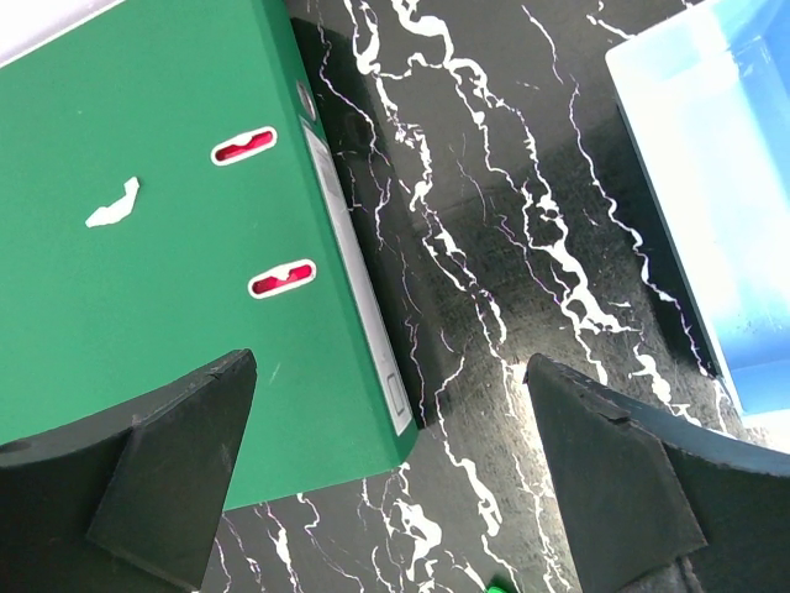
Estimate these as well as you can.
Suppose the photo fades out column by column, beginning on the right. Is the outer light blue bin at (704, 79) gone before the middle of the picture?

yes

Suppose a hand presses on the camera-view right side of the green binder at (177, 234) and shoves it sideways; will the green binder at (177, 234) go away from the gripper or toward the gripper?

away from the gripper

